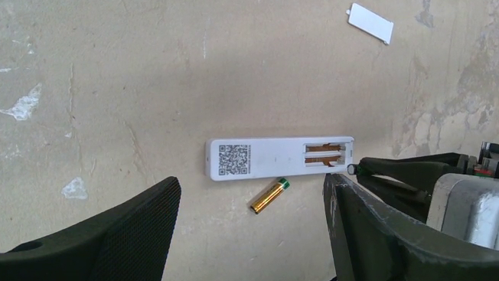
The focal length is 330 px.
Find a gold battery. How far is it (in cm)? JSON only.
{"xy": [278, 187], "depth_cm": 31.3}
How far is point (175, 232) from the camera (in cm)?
28.1
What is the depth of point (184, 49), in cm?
28.2
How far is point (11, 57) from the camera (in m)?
0.231
